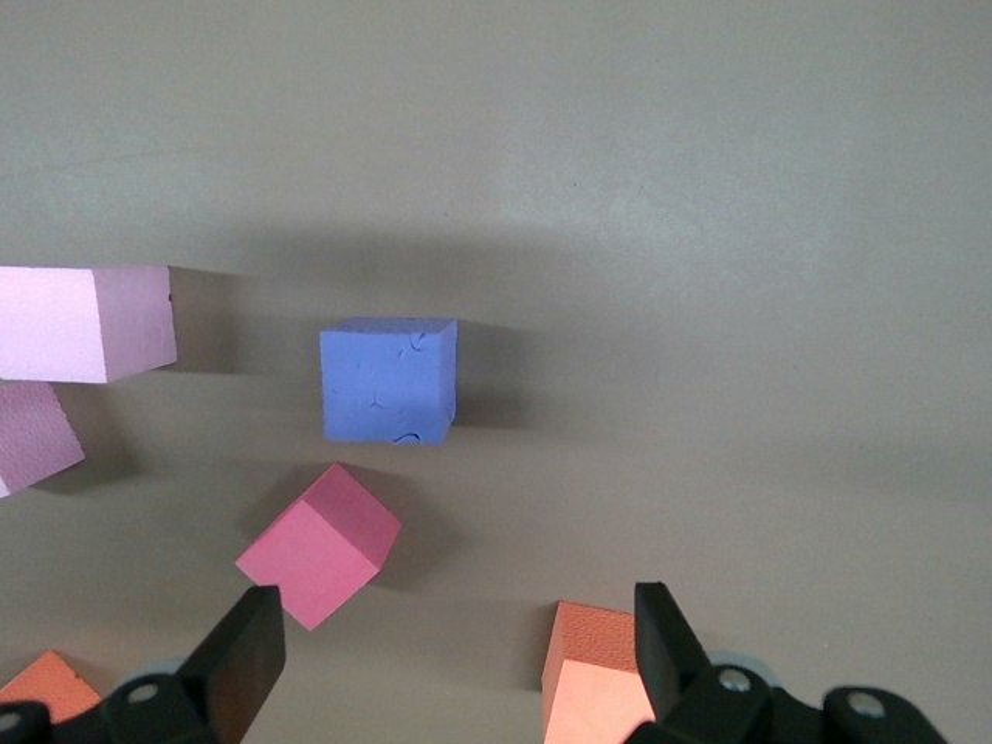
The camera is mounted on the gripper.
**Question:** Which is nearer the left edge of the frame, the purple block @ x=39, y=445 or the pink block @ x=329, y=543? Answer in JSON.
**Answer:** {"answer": "the purple block"}

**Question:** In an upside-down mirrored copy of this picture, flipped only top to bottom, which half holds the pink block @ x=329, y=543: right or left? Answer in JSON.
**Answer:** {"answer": "left"}

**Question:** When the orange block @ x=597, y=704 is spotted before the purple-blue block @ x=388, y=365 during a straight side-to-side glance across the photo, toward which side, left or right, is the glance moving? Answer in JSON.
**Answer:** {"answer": "left"}

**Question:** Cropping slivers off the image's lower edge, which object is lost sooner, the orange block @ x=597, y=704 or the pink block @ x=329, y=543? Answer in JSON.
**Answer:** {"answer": "the orange block"}

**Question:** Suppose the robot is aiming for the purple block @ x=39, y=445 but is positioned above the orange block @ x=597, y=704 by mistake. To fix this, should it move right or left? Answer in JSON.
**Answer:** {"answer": "left"}

